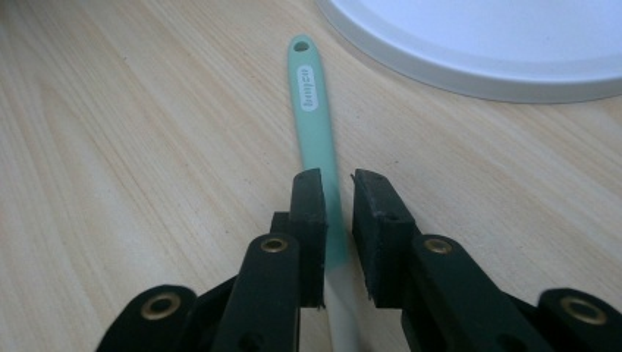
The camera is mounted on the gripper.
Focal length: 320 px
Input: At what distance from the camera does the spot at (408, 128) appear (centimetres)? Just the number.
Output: 13.2
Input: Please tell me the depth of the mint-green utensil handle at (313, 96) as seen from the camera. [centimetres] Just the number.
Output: 13.4
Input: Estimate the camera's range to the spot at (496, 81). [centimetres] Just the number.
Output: 12.5
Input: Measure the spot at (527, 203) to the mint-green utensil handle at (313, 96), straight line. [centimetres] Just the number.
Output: 9.1
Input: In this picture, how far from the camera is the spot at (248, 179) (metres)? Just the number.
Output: 0.129
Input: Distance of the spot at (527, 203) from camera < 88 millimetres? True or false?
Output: False
